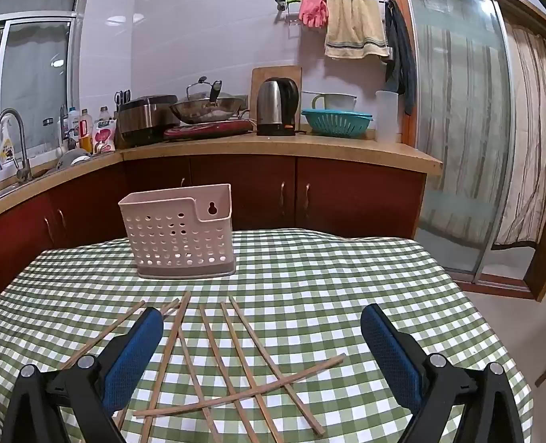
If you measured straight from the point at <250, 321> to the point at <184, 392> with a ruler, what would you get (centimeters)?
13.5 centimeters
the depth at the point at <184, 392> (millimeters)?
201 millimeters
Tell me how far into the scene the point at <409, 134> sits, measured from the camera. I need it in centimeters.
97.0 centimeters
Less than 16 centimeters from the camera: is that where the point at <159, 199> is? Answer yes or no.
no
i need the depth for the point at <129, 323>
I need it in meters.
0.290 meters
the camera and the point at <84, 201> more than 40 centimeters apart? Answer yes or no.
yes
